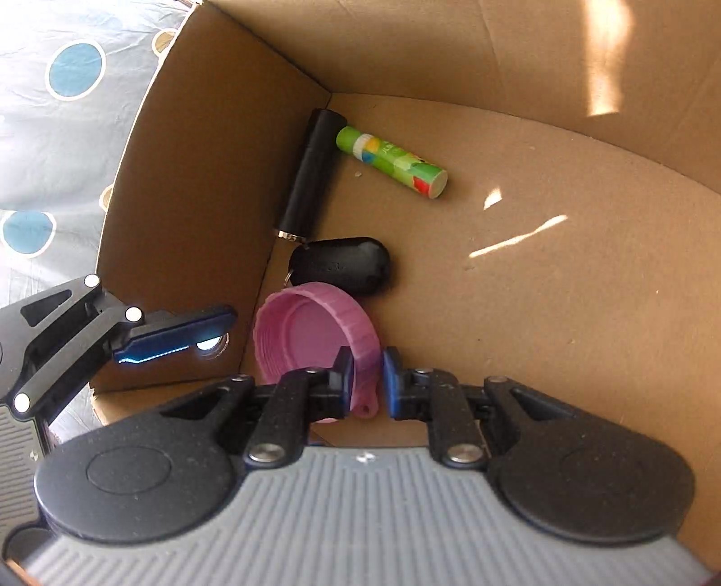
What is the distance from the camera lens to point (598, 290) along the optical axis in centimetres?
13.6

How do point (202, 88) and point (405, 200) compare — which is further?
point (405, 200)

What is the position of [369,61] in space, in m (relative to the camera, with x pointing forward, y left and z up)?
(0.149, -0.002, 0.110)

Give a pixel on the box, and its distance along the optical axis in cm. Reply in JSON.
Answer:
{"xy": [203, 180], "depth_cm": 15.6}

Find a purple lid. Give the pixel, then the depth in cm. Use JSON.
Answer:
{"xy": [307, 334], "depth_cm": 17.0}

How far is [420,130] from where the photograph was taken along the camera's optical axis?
0.599ft

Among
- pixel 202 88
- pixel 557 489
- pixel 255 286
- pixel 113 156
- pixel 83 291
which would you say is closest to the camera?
pixel 557 489

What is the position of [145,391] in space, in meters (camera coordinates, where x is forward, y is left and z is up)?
(0.159, 0.129, -0.069)

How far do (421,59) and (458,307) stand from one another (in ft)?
0.41

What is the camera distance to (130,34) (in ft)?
2.37

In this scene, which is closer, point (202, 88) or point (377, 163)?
point (202, 88)

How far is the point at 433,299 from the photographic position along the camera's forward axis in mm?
177

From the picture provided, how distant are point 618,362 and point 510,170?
11.4cm

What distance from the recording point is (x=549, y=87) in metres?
0.11

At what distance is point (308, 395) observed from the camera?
87 mm

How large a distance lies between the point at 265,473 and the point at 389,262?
0.14m

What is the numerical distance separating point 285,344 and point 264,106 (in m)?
0.13

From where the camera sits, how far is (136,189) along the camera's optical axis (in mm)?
127

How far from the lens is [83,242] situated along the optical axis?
86.2 centimetres
